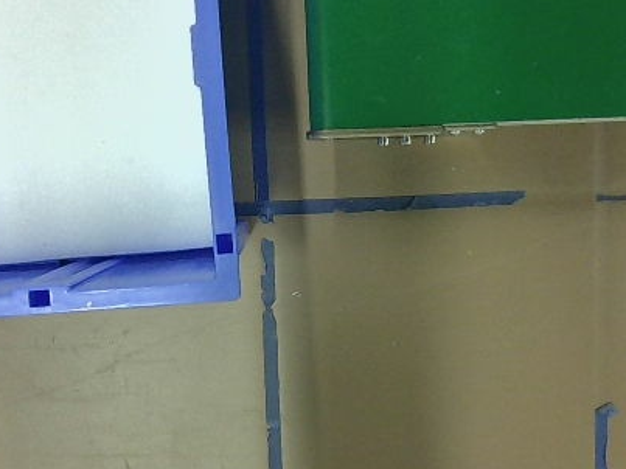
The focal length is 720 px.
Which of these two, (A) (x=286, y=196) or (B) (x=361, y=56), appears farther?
(A) (x=286, y=196)

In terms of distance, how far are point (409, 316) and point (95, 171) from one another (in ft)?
0.778

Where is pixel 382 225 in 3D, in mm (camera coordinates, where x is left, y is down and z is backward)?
(-49, -6, -508)

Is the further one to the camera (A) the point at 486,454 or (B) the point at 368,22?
(A) the point at 486,454

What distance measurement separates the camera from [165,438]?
0.515m

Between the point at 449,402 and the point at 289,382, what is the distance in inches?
4.61

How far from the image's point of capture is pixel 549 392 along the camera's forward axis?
1.714 ft

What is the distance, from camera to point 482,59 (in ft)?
1.404

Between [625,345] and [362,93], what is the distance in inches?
10.76

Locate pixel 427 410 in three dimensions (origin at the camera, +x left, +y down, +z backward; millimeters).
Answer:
(-83, 128, -520)

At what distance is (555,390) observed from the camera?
0.522 metres

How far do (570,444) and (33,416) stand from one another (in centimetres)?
39.0

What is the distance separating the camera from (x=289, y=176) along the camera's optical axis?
503mm

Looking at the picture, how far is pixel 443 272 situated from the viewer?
0.512 m

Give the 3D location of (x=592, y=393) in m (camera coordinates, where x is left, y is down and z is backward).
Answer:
(-0.204, 0.116, -0.524)

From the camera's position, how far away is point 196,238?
0.472 m

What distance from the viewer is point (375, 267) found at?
20.09 inches

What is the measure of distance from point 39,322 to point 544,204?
0.366 metres

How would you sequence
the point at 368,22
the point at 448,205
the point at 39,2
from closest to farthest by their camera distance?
the point at 368,22, the point at 39,2, the point at 448,205

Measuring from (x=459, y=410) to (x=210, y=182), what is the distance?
271mm

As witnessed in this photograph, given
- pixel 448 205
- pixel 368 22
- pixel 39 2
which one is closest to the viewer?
pixel 368 22

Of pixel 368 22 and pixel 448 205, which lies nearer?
pixel 368 22

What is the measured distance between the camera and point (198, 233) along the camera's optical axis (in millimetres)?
472
